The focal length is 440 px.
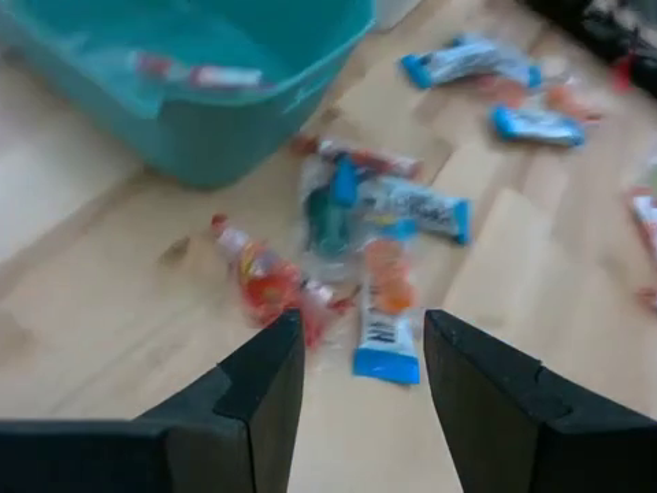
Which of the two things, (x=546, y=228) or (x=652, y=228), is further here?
(x=652, y=228)

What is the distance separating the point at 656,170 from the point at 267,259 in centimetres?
37.8

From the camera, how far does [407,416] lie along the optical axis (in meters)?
0.21

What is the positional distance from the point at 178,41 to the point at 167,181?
0.11 meters

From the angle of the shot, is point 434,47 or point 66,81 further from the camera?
point 434,47

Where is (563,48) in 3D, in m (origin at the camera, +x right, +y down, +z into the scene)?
(0.247, -0.208, 0.466)

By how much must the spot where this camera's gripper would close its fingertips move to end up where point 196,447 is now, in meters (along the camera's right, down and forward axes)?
(-0.022, -0.001, -0.068)

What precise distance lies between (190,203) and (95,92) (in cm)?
6.6

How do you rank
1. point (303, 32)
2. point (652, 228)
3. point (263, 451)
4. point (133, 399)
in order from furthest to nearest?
1. point (652, 228)
2. point (303, 32)
3. point (133, 399)
4. point (263, 451)

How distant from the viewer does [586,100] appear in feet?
1.41

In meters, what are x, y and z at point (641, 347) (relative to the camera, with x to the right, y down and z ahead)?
(0.205, 0.066, 0.289)

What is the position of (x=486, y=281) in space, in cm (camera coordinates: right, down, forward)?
(9.7, 2.1, 27.2)

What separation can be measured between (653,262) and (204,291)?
0.33m

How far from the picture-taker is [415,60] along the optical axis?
35.2 cm

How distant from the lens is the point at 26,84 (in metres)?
0.23

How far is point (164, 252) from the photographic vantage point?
212mm

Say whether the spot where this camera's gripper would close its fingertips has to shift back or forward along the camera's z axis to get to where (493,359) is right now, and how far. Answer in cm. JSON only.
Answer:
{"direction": "back", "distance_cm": 3.2}

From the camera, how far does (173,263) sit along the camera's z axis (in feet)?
0.69

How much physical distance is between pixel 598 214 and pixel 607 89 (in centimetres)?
19.0

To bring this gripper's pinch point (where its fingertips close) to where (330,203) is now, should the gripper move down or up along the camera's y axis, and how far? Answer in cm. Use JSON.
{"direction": "up", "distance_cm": 4.4}

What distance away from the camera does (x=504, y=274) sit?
27.9 centimetres

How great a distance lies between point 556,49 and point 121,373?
49.9 cm

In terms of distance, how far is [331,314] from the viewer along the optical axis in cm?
22.4

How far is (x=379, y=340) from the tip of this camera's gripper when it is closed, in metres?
0.11

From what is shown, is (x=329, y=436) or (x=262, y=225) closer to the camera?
(x=329, y=436)

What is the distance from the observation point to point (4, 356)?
169 millimetres

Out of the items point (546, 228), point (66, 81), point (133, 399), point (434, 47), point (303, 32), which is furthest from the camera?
point (434, 47)
